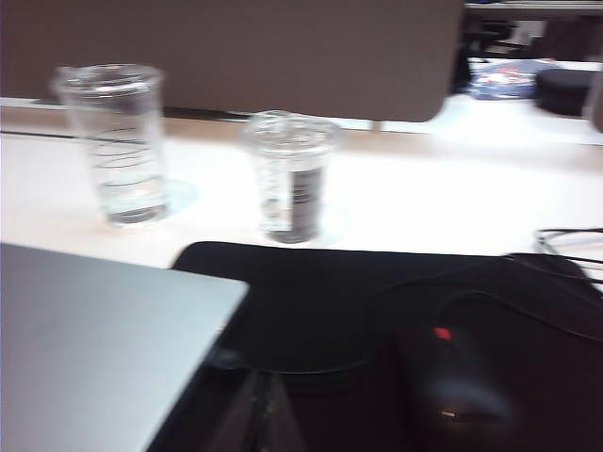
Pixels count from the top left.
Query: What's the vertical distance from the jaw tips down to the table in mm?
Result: about 148 mm
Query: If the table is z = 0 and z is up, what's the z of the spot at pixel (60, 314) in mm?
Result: about 25 mm
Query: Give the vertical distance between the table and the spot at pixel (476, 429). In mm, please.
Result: about 29 mm
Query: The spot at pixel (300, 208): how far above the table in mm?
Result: about 47 mm
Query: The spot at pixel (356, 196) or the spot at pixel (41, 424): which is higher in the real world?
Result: the spot at pixel (41, 424)
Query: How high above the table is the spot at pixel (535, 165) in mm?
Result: about 0 mm
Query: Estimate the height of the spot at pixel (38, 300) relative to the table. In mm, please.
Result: about 24 mm
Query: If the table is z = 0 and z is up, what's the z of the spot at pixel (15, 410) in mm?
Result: about 25 mm
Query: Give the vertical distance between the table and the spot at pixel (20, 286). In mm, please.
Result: about 24 mm
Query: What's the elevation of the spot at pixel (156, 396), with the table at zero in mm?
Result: about 25 mm
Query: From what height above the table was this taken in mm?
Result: about 229 mm
